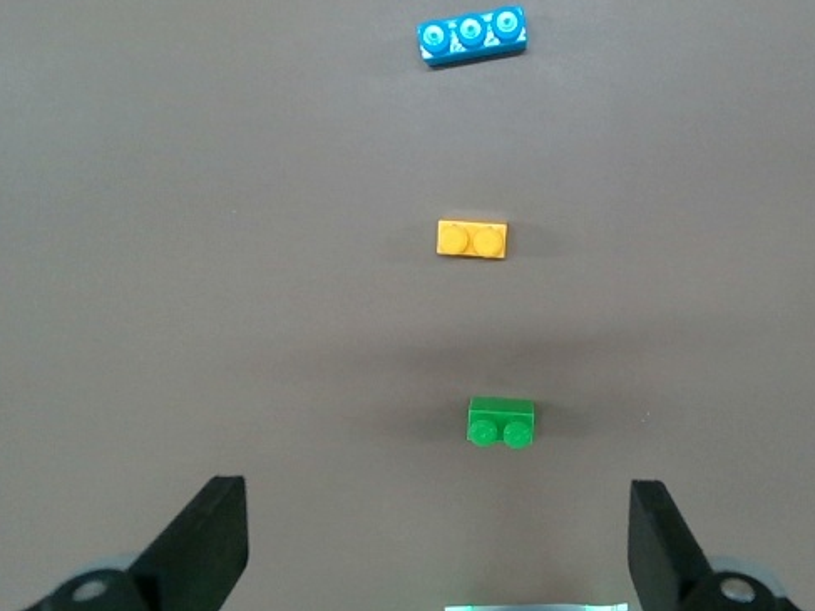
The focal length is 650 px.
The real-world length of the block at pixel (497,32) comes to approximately 93 millimeters.
